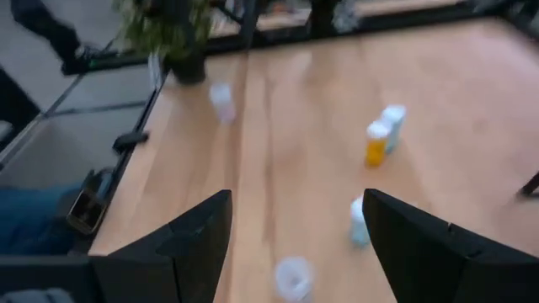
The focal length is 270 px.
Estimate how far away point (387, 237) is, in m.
0.09
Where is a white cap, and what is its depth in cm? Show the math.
Position in the image: (379, 130)
Endpoints: (367, 129), (390, 129)
Size in pixels = 390 - 367 = 23 px
Actual size ≈ 2.6 cm
Depth = focal length · actual size / size in pixels = 270 · 2.6 / 23 = 30.5 cm
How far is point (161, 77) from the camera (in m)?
0.58
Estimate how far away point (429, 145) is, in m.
0.37
